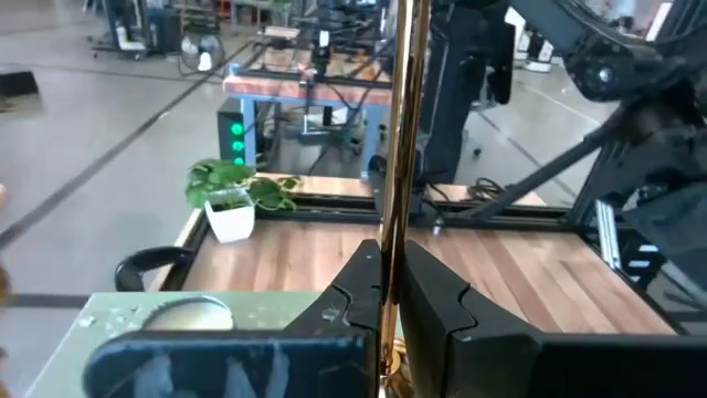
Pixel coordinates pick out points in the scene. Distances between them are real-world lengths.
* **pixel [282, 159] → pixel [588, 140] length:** 214cm
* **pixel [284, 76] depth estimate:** 166cm
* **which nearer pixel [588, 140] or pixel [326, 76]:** Pixel [588, 140]
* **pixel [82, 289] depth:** 155cm
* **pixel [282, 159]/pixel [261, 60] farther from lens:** Pixel [282, 159]
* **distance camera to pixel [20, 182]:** 221cm
